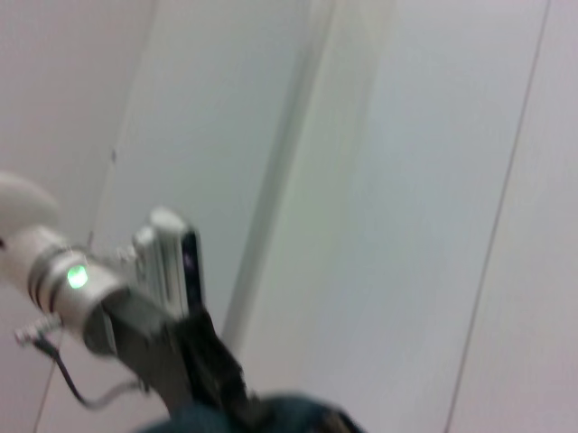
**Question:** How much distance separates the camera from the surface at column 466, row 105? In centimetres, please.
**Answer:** 67.2 cm

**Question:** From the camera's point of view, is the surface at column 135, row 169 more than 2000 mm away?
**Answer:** no

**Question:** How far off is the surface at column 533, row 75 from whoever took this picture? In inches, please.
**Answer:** 23.2 in

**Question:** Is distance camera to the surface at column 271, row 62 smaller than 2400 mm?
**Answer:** yes

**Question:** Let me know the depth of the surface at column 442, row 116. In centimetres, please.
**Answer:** 70.9 cm

